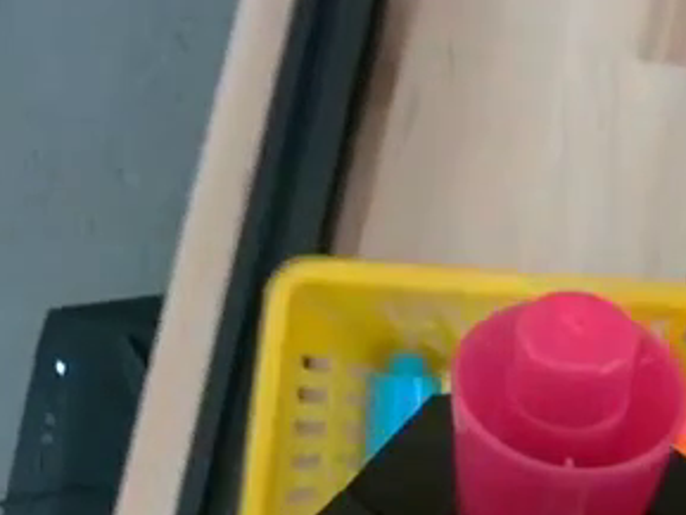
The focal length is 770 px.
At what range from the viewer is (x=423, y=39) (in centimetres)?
22.5

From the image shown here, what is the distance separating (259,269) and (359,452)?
5.6 cm

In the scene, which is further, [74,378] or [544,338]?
[74,378]

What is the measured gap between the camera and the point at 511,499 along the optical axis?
0.061 m

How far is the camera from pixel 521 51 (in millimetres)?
216

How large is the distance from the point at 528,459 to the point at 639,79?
6.79 inches

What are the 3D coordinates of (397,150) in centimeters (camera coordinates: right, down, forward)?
(1.6, -3.0, 22.1)

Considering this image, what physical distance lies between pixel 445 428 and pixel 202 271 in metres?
0.139

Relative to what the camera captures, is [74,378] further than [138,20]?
No

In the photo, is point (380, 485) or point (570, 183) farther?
point (570, 183)

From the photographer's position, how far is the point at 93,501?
22.49 inches

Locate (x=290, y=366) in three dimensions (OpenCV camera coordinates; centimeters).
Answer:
(-1.0, 2.3, 16.3)

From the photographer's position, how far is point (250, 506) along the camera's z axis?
0.498 ft

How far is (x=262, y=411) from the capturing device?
156mm

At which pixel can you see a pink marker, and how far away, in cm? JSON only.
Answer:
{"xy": [561, 399], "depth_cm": 5.8}

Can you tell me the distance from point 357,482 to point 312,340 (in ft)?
0.309

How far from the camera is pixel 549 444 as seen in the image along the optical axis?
2.35 inches

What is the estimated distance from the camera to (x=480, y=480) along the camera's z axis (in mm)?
63
